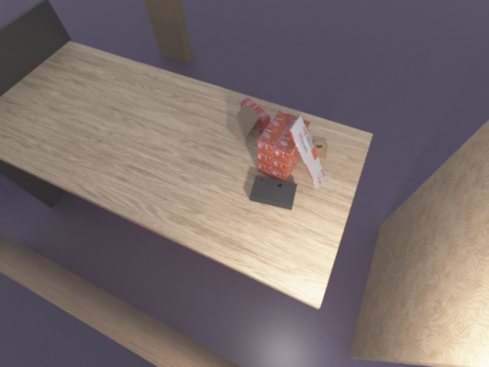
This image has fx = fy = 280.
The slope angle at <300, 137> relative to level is 60°.
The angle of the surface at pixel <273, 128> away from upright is 90°.
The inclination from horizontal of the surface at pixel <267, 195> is 0°.
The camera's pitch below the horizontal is 60°.
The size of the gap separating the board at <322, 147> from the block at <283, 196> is 13.1 centimetres.
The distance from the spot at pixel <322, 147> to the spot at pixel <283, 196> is 24.9 centimetres.
